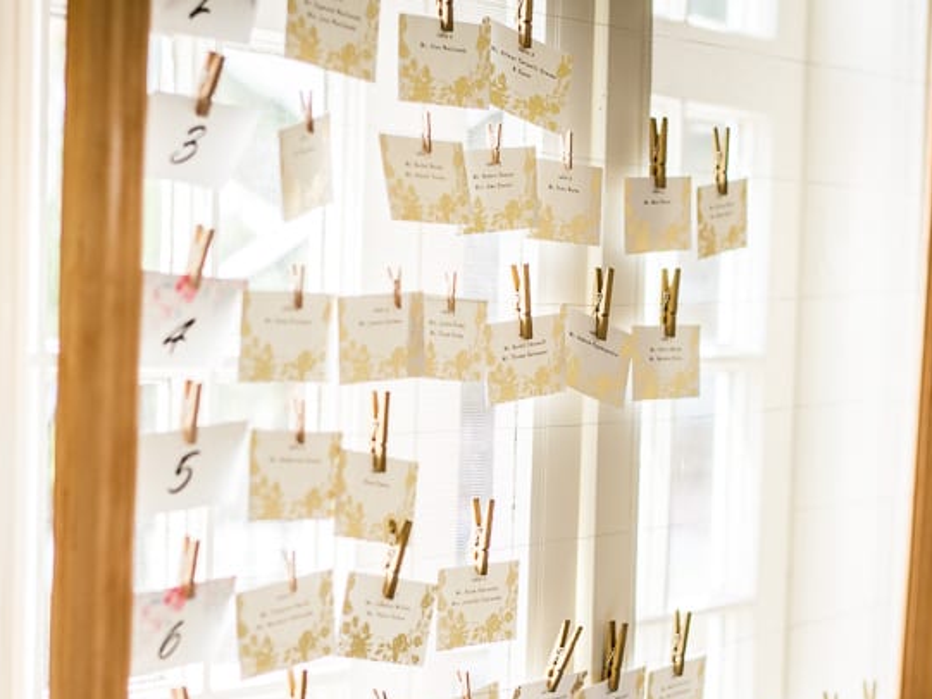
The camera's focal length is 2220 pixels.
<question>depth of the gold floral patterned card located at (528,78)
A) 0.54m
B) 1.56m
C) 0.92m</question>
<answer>B</answer>
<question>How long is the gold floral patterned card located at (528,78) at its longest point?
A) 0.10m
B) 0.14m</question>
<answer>A</answer>
